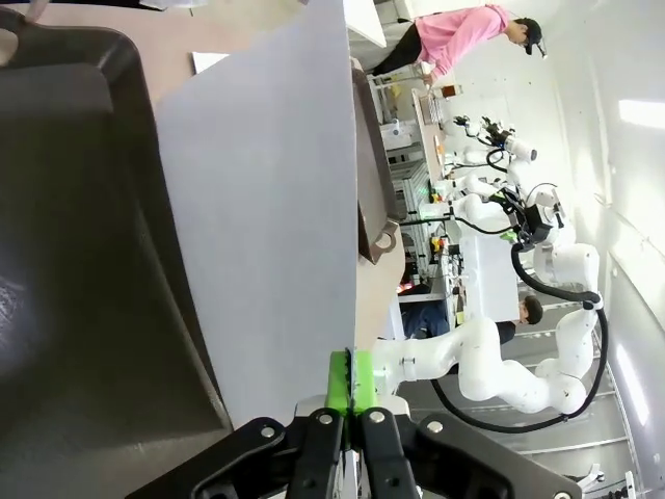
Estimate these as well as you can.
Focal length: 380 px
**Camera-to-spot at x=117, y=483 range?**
20 cm, roughly.

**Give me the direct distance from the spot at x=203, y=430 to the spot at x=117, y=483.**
~10 cm

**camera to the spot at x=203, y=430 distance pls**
29 cm or so.

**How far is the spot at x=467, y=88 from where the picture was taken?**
488 cm or so.

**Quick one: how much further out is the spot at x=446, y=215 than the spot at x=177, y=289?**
I'd say 213 cm.

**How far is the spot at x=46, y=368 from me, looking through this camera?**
Roughly 18 cm from the viewpoint.

